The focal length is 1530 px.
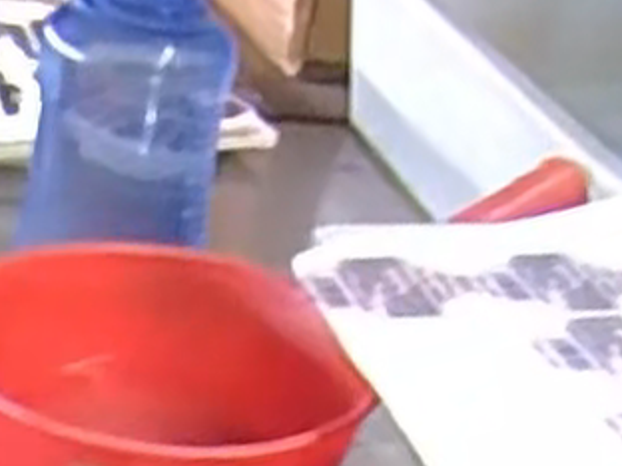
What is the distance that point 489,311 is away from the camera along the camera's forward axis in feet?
1.987

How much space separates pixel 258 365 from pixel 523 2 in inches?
26.42

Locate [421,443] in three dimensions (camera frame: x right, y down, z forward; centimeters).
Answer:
(3.8, 7.2, 52.5)

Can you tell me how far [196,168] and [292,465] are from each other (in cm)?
31.5

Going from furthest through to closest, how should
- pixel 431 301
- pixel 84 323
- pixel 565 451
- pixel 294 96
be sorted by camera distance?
1. pixel 294 96
2. pixel 84 323
3. pixel 431 301
4. pixel 565 451

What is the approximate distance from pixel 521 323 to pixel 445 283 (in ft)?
0.133

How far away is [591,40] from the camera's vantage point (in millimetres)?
1262

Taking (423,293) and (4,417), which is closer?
(4,417)

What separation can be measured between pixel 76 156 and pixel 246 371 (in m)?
0.250

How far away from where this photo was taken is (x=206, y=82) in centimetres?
70.9

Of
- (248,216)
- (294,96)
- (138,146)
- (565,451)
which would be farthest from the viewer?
(294,96)

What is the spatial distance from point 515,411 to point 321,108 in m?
0.784

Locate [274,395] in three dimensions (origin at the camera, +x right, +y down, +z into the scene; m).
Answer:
(-0.016, 0.070, 0.660)

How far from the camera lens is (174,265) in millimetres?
703

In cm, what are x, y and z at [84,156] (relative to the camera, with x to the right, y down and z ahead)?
(-12.4, -4.2, 85.9)

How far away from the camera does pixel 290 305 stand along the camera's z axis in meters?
0.679

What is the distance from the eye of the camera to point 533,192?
2.401 ft

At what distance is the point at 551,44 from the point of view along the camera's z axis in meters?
1.246

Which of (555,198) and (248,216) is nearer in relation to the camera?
(555,198)

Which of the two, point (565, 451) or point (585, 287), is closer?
point (565, 451)

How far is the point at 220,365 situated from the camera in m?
0.654

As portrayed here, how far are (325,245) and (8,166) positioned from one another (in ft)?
1.143

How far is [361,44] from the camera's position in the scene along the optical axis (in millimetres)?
1108
